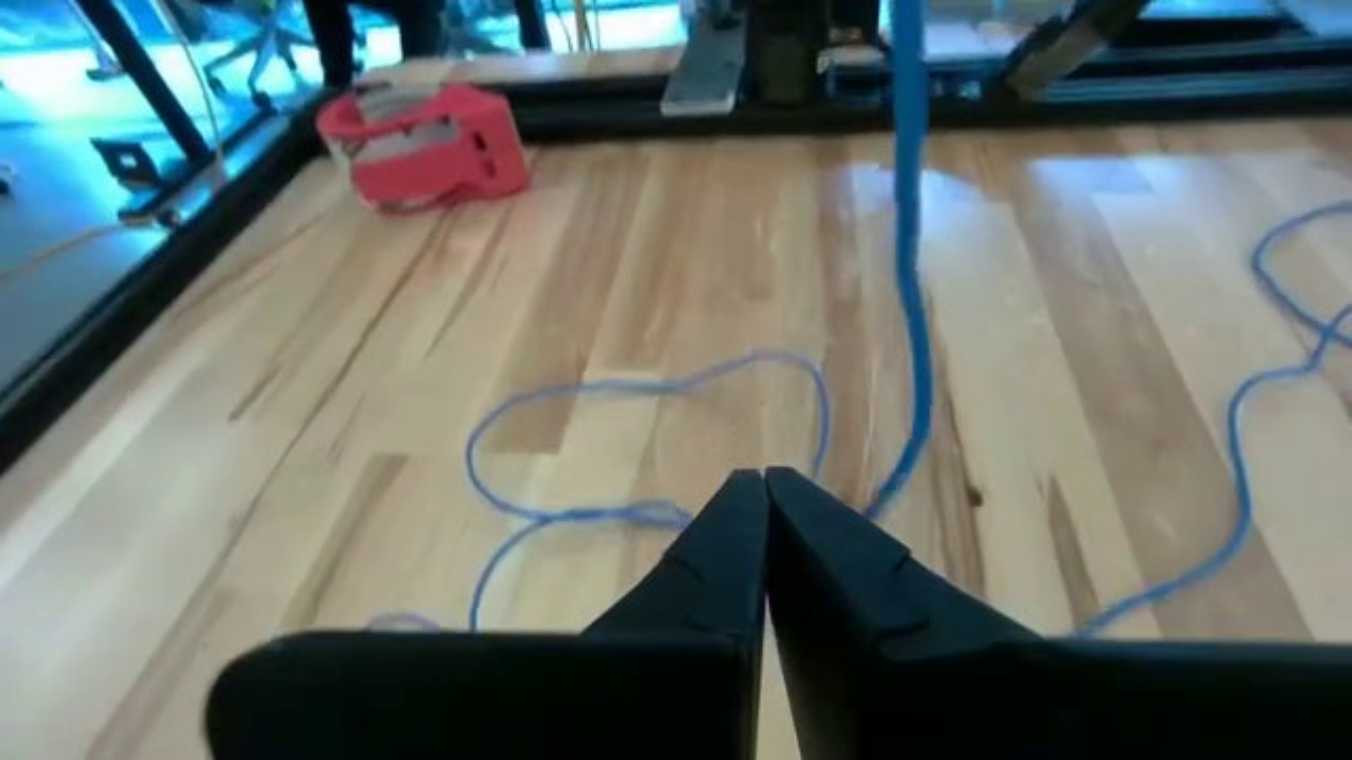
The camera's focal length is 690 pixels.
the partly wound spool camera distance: 0.42 m
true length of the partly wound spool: 0.12 m
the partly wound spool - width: 0.08 m
